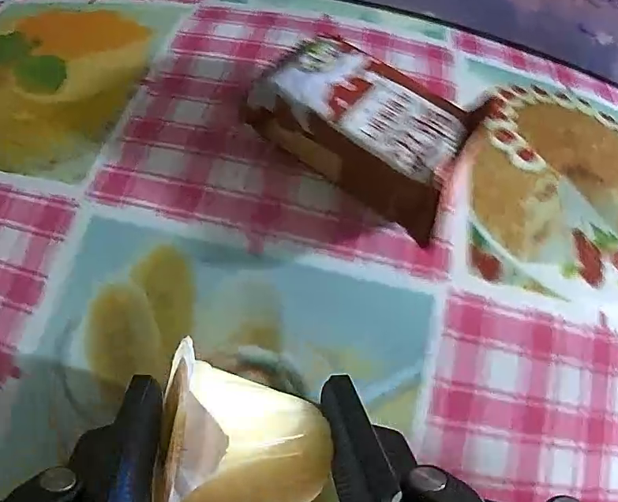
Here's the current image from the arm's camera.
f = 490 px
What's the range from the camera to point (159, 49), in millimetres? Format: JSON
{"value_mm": 192}
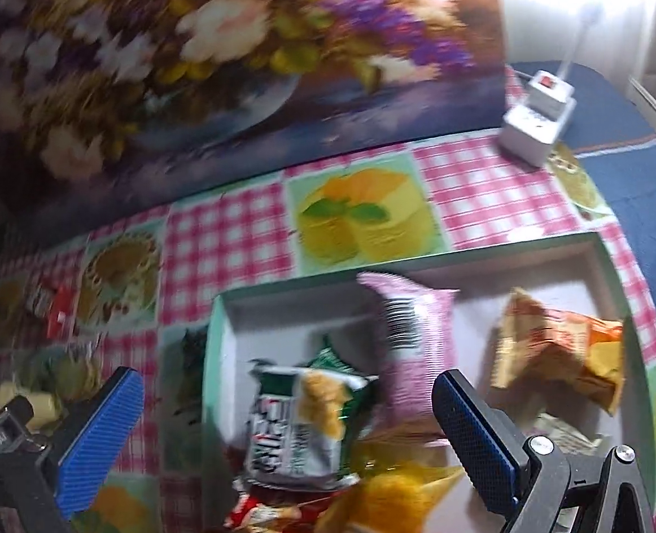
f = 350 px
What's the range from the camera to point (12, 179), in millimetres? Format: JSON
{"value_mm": 271}
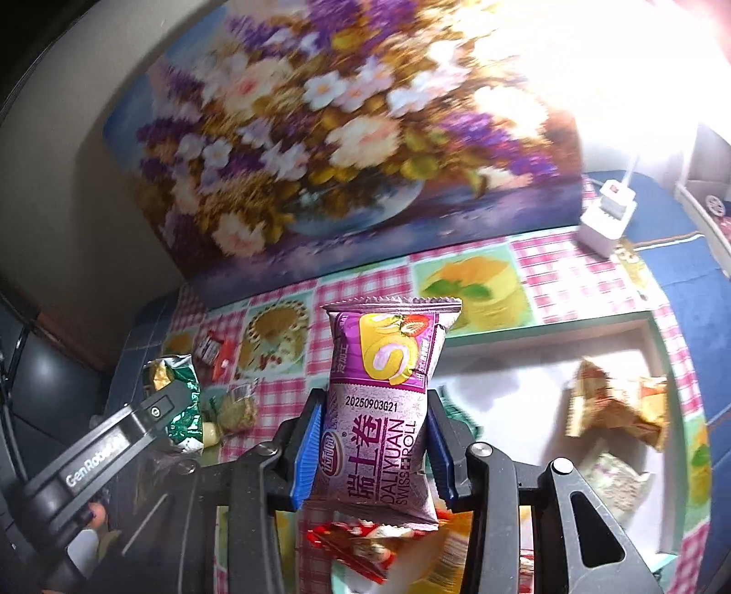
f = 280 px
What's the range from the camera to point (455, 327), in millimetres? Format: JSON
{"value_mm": 261}
